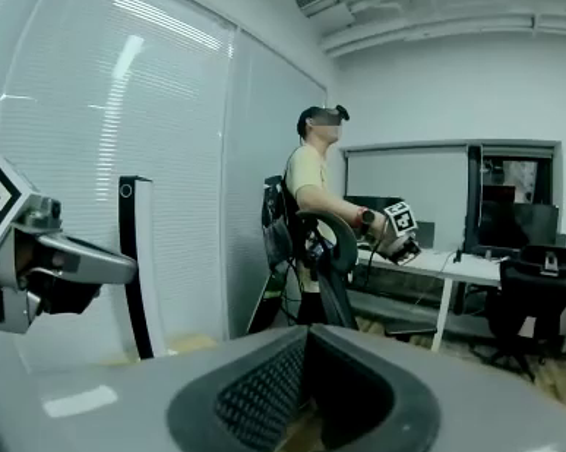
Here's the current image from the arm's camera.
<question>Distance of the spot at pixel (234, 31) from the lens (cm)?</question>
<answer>126.1 cm</answer>
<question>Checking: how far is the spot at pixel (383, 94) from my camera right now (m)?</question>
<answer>1.985 m</answer>
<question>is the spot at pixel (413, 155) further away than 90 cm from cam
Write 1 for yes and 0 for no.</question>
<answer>1</answer>
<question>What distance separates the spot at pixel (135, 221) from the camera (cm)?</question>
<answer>76.6 cm</answer>
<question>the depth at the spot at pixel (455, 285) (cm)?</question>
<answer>191.7 cm</answer>
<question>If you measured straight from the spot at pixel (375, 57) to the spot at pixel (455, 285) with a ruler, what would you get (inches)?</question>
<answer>106.3 in</answer>
